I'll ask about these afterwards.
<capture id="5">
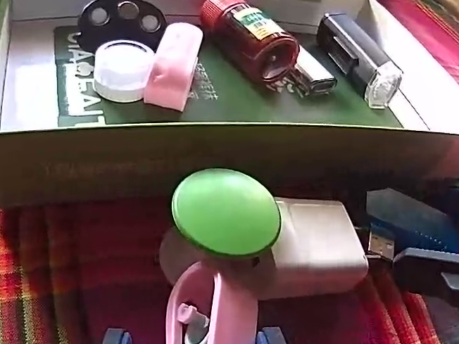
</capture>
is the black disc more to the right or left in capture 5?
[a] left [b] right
a
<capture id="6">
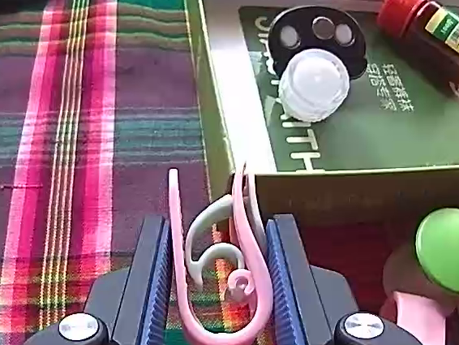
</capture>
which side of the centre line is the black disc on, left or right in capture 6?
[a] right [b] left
a
